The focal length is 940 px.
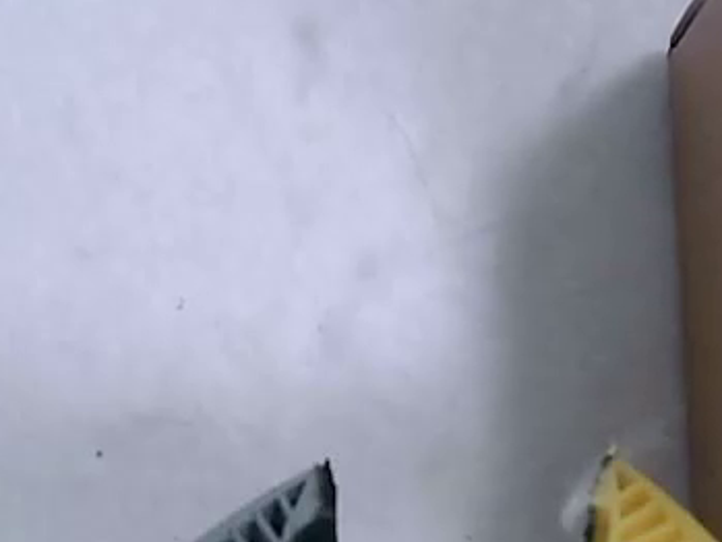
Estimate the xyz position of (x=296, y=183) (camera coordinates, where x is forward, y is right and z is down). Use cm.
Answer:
(17.0, -1.1, -1.6)

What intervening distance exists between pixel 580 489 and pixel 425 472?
1.09 inches

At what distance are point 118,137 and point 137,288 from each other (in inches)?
1.07

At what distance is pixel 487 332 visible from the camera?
0.167 meters

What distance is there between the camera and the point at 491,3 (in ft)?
0.572

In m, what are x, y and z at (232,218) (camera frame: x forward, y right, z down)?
(0.169, -0.023, -0.009)

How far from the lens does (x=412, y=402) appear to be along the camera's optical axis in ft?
0.542

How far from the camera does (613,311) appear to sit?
0.550ft

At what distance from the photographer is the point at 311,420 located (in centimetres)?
16.5

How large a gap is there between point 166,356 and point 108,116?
0.044 m

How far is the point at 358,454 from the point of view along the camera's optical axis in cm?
16.4

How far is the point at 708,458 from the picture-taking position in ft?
0.493

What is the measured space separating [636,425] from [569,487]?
0.016 metres

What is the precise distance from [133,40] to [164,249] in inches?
1.49

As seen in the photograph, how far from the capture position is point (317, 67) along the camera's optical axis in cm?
17.3

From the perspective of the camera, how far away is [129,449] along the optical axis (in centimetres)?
16.4

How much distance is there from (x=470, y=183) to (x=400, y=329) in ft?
0.097

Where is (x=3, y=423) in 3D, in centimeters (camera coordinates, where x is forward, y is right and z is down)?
(16.5, -6.2, 2.7)
